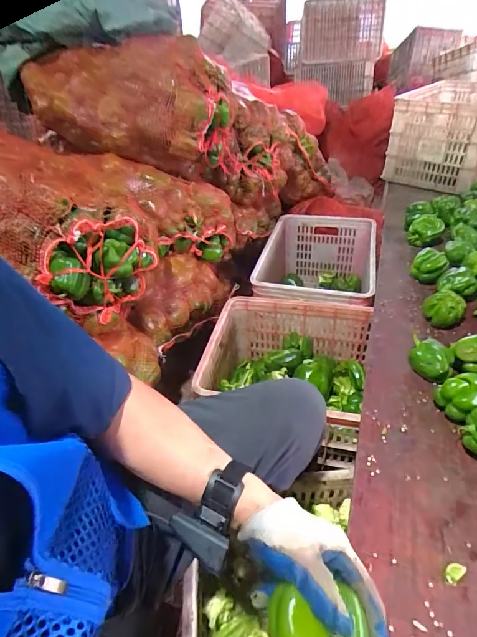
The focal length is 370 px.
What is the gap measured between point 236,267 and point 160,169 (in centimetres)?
45.5

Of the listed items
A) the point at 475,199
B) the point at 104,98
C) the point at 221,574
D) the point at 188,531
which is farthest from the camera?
the point at 475,199

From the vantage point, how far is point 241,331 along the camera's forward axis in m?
1.079

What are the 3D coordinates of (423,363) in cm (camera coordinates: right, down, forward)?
(33.7, 8.1, 67.7)

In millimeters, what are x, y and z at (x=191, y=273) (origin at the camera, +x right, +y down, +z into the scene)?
(-130, -125, 1026)

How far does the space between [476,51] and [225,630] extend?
2.094 m

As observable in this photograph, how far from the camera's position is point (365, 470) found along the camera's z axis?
0.567 meters

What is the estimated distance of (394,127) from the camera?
4.162ft

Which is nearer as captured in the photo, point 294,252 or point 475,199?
point 475,199

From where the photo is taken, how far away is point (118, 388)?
0.388 metres

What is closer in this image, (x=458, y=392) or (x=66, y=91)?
(x=458, y=392)

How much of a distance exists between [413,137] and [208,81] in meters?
0.720

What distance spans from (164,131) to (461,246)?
2.618 ft

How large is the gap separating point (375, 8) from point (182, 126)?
168.7 cm

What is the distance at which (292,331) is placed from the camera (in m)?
1.054

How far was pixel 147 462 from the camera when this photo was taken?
405mm

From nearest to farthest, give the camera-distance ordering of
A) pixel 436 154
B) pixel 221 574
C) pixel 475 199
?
pixel 221 574 → pixel 475 199 → pixel 436 154

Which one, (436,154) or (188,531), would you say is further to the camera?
(436,154)

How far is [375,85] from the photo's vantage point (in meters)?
2.175

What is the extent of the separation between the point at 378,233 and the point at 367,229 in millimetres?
41

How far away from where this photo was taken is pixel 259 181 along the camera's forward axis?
1.208m

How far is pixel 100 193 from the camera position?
77.2 centimetres

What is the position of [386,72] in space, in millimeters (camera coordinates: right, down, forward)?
(847, -1407, 2125)
